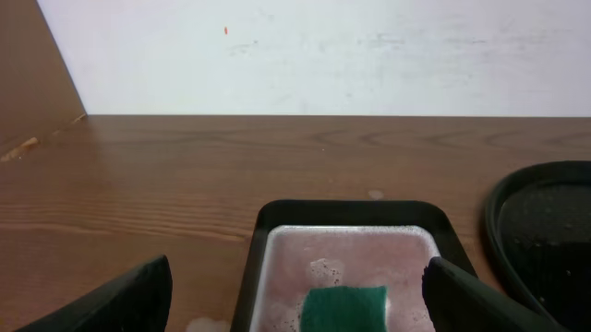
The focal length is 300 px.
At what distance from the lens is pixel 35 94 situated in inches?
22.51

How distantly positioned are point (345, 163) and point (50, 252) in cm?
38.4

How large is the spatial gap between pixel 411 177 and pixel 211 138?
0.348 meters

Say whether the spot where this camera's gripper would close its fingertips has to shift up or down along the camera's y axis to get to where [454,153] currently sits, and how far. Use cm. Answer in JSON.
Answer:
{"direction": "up", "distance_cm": 5.4}

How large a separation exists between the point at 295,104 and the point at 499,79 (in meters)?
0.385

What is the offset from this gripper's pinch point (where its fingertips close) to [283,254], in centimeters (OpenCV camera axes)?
(-1.3, 5.6, 20.7)

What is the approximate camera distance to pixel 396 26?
1.713 feet

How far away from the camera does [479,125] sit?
21.86 inches

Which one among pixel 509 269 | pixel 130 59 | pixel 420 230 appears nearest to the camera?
pixel 509 269

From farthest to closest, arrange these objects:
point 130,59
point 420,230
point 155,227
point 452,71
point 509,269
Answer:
1. point 130,59
2. point 452,71
3. point 155,227
4. point 420,230
5. point 509,269

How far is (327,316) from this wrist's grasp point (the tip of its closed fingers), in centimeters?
15.2

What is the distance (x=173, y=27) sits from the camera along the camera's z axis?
0.564m

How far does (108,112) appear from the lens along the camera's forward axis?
67.2cm

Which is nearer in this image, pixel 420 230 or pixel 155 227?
pixel 420 230

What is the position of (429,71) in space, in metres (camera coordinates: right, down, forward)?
(0.245, -0.176, 0.554)

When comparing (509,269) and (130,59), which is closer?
(509,269)

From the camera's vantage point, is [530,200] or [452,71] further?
[452,71]

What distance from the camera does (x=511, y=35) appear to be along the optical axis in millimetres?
510

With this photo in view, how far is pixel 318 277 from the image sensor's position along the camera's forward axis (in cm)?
27.9

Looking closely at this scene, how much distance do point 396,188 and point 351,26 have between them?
1.011 ft

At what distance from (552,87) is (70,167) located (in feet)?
2.802

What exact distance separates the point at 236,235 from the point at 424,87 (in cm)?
45.0

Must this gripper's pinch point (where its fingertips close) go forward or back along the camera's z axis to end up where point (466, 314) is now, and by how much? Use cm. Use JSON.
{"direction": "back", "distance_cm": 2.2}

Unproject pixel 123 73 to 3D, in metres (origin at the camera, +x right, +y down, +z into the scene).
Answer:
(-0.365, -0.195, 0.622)

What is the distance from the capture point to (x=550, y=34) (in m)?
0.503

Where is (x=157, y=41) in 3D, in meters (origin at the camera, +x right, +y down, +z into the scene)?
(-0.274, -0.243, 0.581)

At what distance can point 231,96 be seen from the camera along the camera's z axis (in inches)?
24.50
